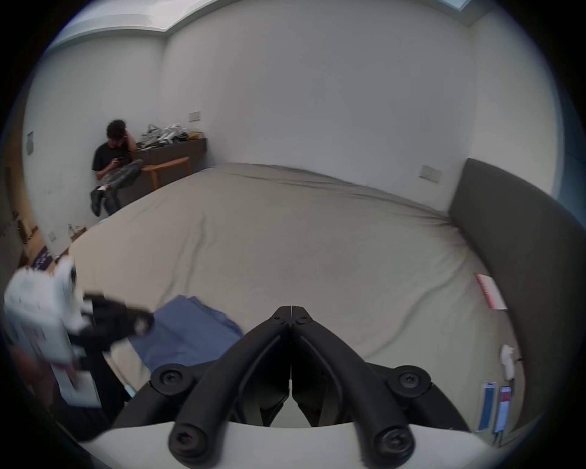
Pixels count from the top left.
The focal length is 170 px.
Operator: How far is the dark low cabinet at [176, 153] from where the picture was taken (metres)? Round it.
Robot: 1.19
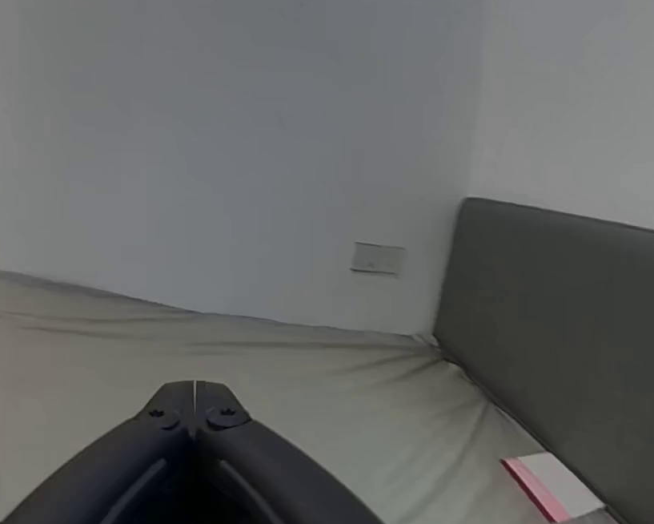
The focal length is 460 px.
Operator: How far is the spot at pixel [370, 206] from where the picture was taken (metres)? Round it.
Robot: 1.49
